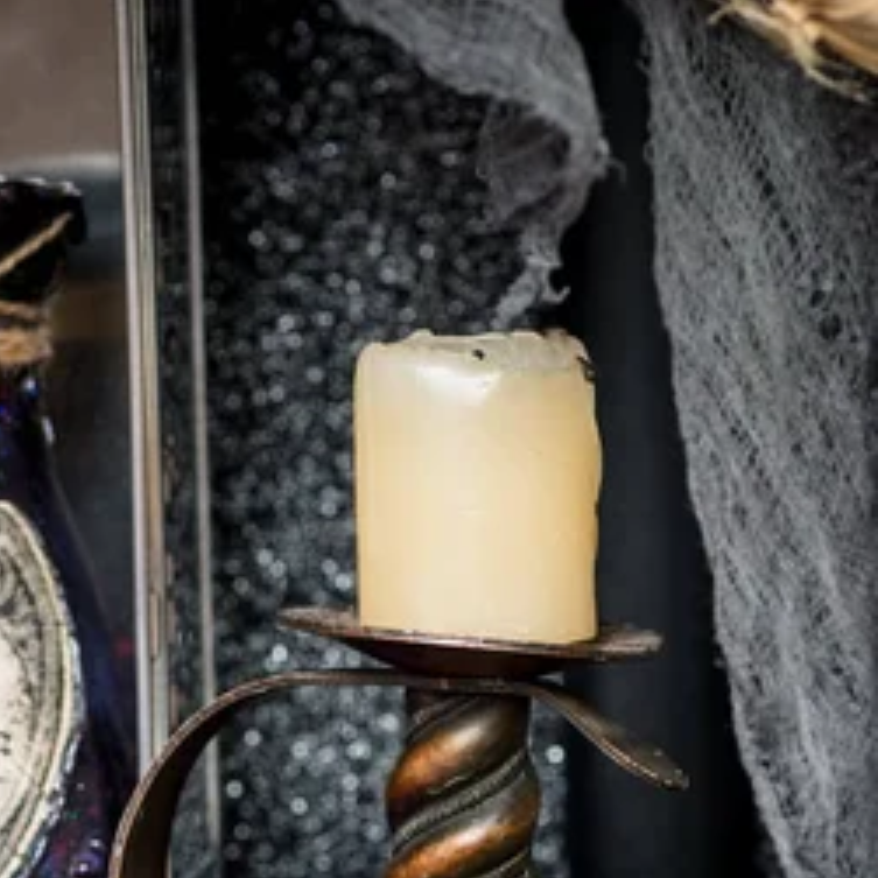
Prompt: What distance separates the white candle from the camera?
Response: About 94.1 centimetres.

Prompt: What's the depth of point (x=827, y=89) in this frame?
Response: About 105.0 centimetres.

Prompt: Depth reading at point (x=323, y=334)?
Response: About 120.6 centimetres.

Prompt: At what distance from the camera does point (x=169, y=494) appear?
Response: About 115.5 centimetres.

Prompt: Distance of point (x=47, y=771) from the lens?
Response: About 110.2 centimetres.

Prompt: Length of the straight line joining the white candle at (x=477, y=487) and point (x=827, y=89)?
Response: About 16.0 centimetres.

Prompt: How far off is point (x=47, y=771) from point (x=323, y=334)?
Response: About 15.9 centimetres.

